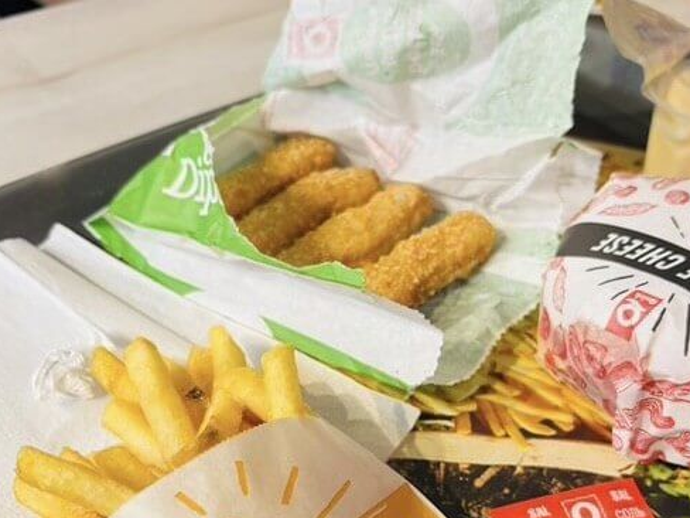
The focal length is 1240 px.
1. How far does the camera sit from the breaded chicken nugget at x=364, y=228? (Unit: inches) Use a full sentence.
The distance between the lens and the breaded chicken nugget at x=364, y=228 is 20.6 in.
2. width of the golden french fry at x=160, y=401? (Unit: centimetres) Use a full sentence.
The true width of the golden french fry at x=160, y=401 is 1.3 cm.
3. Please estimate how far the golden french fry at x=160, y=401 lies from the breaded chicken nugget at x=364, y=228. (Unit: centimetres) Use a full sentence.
The real-world distance between the golden french fry at x=160, y=401 and the breaded chicken nugget at x=364, y=228 is approximately 16.2 cm.
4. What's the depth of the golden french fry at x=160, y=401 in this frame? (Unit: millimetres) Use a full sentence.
The golden french fry at x=160, y=401 sits 393 mm from the camera.
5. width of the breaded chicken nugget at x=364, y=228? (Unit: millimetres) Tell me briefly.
The breaded chicken nugget at x=364, y=228 is roughly 23 mm across.
